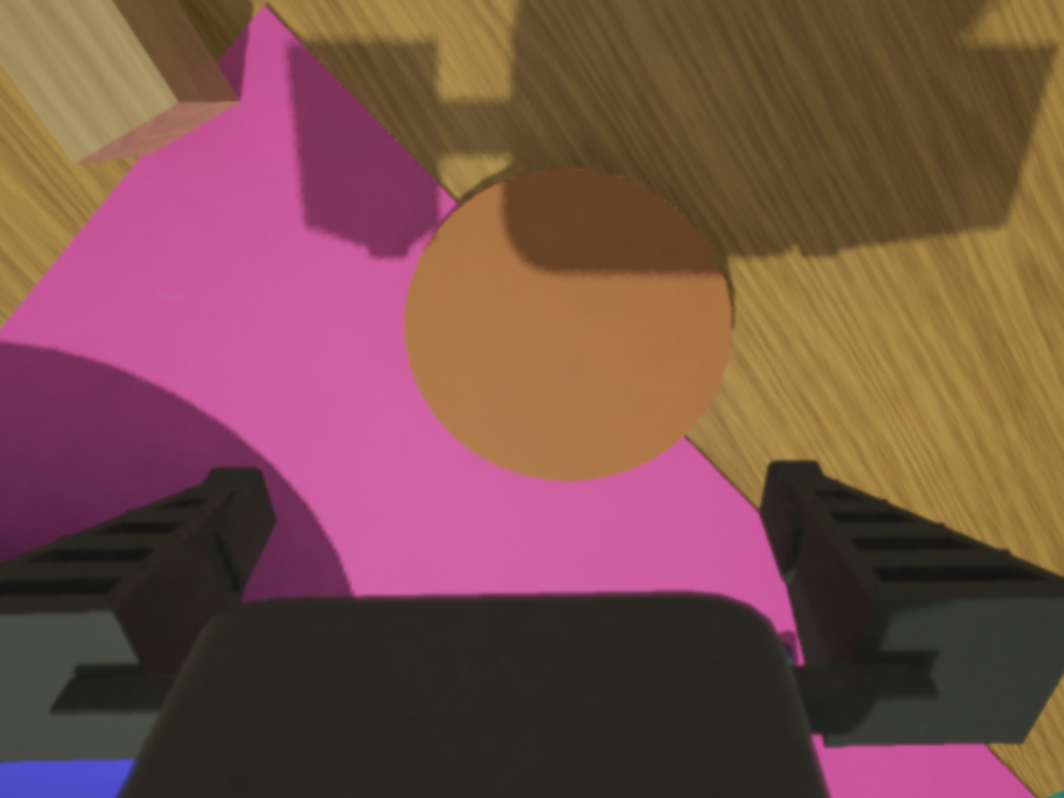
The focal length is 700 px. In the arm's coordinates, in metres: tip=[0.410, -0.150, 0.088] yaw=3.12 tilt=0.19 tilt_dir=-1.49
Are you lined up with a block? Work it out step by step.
Block: pixel (100, 44)
Spot straight below the gripper: (534, 379)
Error right in the image ≈ -0.087 m
Error up in the image ≈ 0.086 m
Image right, in the arm's axes = (cos(yaw), sin(yaw)) = (cos(3.12), sin(3.12)) = (-1.000, 0.022)
Image up, in the arm's axes = (-sin(yaw), cos(yaw)) = (-0.022, -1.000)
Move = error right × image right + error up × image up = -0.087 × (-1.000, 0.022) + 0.086 × (-0.022, -1.000) = (0.085, -0.088) m
New position = tip + move = (0.410, -0.150) + (0.085, -0.088) = (0.495, -0.238) m
Distance to move = √(0.085² + (-0.088)²) = 0.122 m
Lined up (within 0.02 m)? 0.122 ≥ 0.02, so no
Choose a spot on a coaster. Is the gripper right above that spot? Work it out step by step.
Coaster: pixel (568, 325)
Spot straight below the gripper: (534, 379)
Error right in the image ≈ 0.011 m
Error up in the image ≈ 0.016 m
Image right, in the arm's axes = (cos(yaw), sin(yaw)) = (cos(3.12), sin(3.12)) = (-1.000, 0.022)
Image up, in the arm's axes = (-sin(yaw), cos(yaw)) = (-0.022, -1.000)
Move = error right × image right + error up × image up = 0.011 × (-1.000, 0.022) + 0.016 × (-0.022, -1.000) = (-0.011, -0.016) m
New position = tip + move = (0.410, -0.150) + (-0.011, -0.016) = (0.399, -0.166) m
Distance to move = √((-0.011)² + (-0.016)²) = 0.019 m
Lined up (within 0.02 m)? 0.019 < 0.02, so yes
